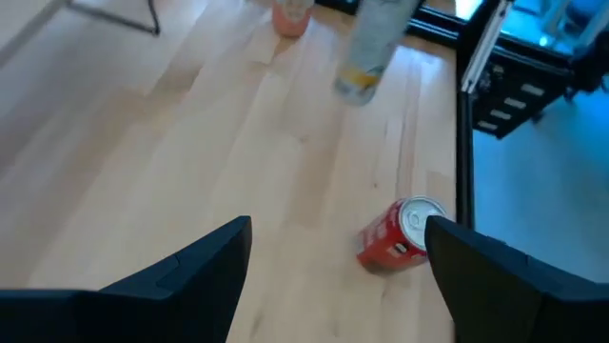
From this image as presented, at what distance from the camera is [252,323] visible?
335 mm

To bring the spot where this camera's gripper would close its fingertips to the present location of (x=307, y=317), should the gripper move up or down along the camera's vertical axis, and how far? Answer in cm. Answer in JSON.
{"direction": "down", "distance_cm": 14.2}

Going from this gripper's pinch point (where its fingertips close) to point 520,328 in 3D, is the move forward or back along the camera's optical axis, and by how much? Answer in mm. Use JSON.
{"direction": "back", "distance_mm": 46}

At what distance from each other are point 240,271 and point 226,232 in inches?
0.53

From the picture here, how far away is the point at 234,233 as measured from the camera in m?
0.088

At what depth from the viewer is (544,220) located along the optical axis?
57.55 inches

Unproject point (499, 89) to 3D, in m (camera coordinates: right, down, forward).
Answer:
(0.409, -0.183, 0.651)

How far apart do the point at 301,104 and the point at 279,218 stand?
0.187m

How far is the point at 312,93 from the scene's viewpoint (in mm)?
490

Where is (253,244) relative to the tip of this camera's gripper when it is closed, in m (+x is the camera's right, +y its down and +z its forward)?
(-0.075, 0.065, 0.262)

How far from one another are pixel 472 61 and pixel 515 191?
122.5 cm

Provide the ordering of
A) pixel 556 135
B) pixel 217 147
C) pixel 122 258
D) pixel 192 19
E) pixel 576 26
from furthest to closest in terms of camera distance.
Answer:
pixel 556 135
pixel 576 26
pixel 192 19
pixel 217 147
pixel 122 258

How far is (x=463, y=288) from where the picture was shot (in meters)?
0.083

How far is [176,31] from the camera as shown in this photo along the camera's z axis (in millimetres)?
496

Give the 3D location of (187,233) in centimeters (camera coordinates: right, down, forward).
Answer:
(-14.1, 7.0, 36.3)

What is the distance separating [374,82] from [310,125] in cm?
12.0

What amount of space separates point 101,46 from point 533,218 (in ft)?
5.747

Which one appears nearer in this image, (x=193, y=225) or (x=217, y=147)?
(x=193, y=225)

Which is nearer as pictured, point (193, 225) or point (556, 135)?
point (193, 225)

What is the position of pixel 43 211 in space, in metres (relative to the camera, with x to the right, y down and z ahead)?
(-0.299, 0.041, 0.345)

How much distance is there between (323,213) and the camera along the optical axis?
40.5cm

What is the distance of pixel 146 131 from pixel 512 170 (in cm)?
170.4

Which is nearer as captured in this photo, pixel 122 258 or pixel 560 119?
pixel 122 258

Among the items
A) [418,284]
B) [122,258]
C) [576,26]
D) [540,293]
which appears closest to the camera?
[540,293]

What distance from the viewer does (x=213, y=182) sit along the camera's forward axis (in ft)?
1.302

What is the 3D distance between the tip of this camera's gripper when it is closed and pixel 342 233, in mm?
296

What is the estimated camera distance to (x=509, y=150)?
161.1 cm
